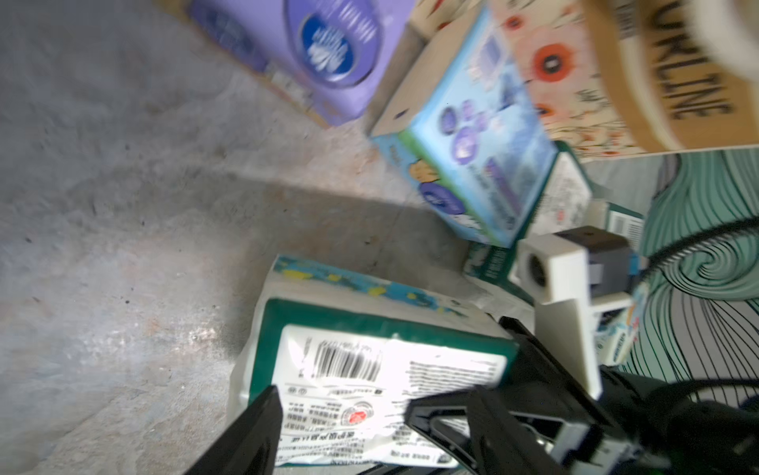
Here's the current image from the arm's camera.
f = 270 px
1. Held up as a printed transparency and seen from its reverse side, which side of the purple pack at <320, 46> would the light blue pack at <459, 132> be on, left or right?
left
2. If this photo were flipped left-to-right, would the light blue pack at <459, 132> appear to the left or right of the purple pack at <320, 46>?
left
